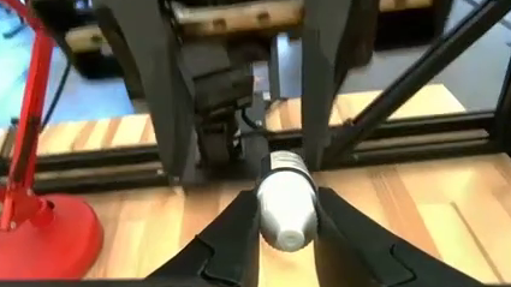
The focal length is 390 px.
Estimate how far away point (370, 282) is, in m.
0.06
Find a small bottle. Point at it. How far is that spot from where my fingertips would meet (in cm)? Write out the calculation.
Where the fingertips would meet: pixel (290, 210), depth ≈ 11.0 cm
Small bottle: pixel (287, 185), depth ≈ 10.0 cm
Forward = object depth − fingertip depth = 10.0 − 11.0 = -1.0 cm
Right of the fingertips ≈ -0.1 cm
Down from the fingertips ≈ -0.8 cm
Straight-line distance = √(forward² + right² + down²) = √((-1.0)² + (-0.1)² + (-0.8)²) = 1.3 cm
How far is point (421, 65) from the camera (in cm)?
41.1
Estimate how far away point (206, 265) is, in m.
0.07
